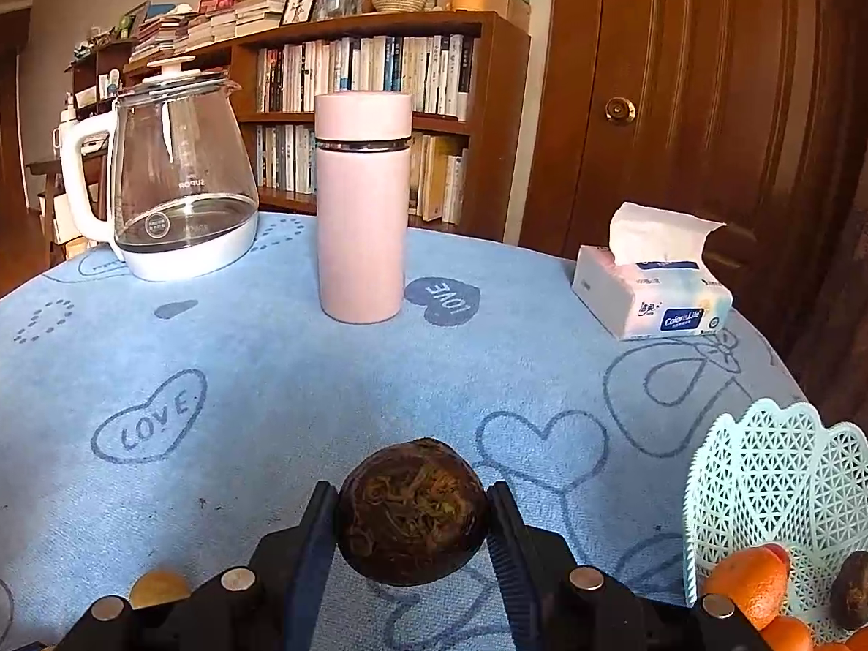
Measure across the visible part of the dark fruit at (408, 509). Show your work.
Real span ≈ 3.8 cm
Edges: (394, 445), (426, 582)
Span in the image = √((426 - 394)² + (582 - 445)²) = 141 px
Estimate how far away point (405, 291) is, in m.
0.365
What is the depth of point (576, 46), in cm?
79.9
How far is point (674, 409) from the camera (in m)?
0.262
